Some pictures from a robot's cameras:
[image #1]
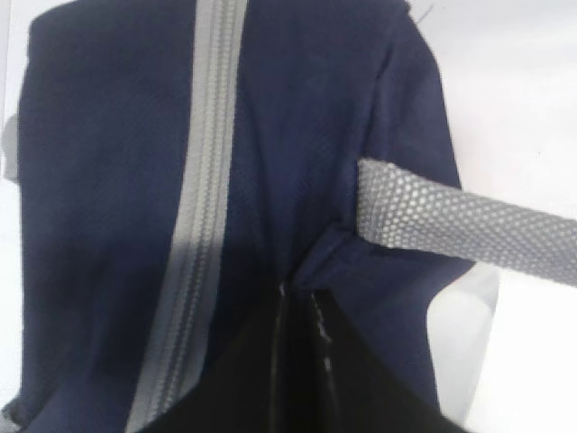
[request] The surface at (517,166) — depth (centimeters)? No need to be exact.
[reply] 27 cm
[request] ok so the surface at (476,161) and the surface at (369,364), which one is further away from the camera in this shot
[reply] the surface at (476,161)
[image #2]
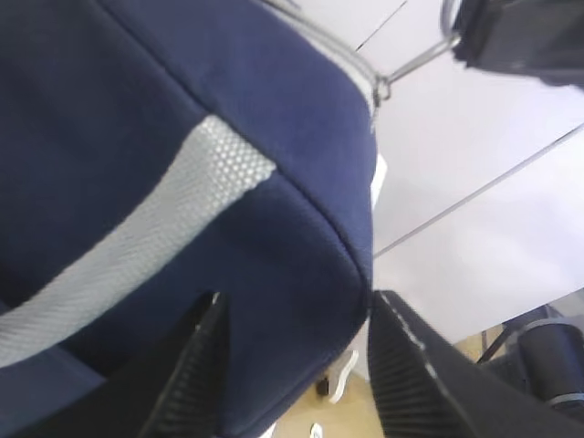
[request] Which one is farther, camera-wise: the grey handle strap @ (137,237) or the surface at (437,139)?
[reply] the surface at (437,139)
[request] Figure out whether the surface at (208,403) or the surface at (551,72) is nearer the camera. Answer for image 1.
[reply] the surface at (208,403)
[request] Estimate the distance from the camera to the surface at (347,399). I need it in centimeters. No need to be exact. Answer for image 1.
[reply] 7 cm
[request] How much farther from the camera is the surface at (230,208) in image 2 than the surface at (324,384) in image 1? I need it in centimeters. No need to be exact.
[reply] 4 cm
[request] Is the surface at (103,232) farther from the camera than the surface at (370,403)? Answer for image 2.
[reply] nope
